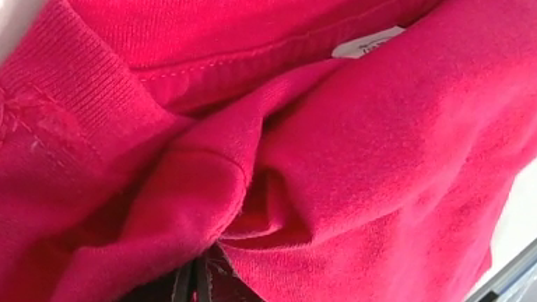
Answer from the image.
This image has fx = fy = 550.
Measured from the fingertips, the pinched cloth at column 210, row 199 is 41 mm away.
